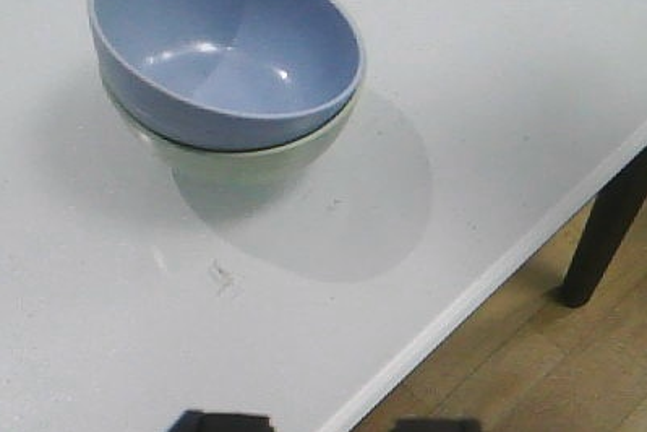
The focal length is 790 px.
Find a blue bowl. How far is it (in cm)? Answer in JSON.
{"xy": [226, 51], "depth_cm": 45.1}
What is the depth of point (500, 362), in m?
1.236
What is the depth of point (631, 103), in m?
0.479
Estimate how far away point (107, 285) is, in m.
0.397
